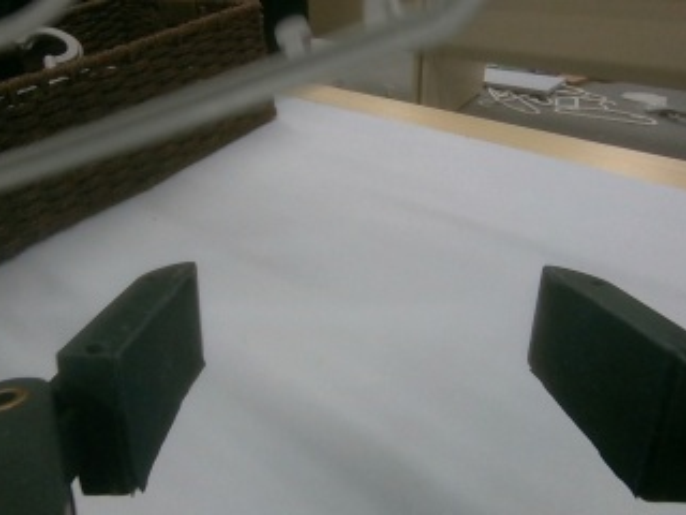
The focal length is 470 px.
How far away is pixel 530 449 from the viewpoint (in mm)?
221

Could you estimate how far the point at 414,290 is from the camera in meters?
0.31

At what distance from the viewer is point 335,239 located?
0.35 meters

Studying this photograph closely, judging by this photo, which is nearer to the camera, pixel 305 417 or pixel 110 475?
pixel 110 475

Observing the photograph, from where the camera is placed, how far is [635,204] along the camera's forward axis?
1.197ft

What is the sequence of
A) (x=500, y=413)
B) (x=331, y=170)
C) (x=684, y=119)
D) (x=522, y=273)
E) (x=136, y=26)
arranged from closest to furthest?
(x=500, y=413) → (x=522, y=273) → (x=331, y=170) → (x=136, y=26) → (x=684, y=119)

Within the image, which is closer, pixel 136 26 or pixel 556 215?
pixel 556 215

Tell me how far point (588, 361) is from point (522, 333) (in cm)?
19.7

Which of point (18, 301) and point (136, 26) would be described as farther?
point (136, 26)

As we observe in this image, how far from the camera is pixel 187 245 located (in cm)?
35.7

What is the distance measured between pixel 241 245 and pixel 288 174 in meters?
0.11

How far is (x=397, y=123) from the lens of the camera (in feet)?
1.66

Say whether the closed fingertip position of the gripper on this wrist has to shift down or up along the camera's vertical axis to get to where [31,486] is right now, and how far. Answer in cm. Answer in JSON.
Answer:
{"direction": "down", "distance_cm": 1.7}

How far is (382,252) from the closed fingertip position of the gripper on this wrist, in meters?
0.23

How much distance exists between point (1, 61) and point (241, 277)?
1.420ft

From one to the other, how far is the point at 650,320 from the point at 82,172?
1.339ft

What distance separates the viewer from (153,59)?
0.39 m

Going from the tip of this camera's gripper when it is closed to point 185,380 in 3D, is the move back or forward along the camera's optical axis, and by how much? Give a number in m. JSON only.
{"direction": "back", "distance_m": 0.023}

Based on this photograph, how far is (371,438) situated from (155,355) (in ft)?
0.57

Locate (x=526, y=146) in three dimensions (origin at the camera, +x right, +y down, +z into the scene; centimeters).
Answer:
(18.6, -11.3, 48.2)

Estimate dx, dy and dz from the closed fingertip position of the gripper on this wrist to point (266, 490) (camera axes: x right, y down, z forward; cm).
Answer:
(-3.9, 10.0, 9.8)

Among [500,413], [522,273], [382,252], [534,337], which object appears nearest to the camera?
[534,337]

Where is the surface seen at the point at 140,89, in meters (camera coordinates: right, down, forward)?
(-0.174, -0.145, 0.392)

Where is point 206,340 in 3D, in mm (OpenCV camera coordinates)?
(-83, 51, 282)

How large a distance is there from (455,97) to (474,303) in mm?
1878

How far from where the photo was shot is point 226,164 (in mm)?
458

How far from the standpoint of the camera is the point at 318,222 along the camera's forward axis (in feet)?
1.22
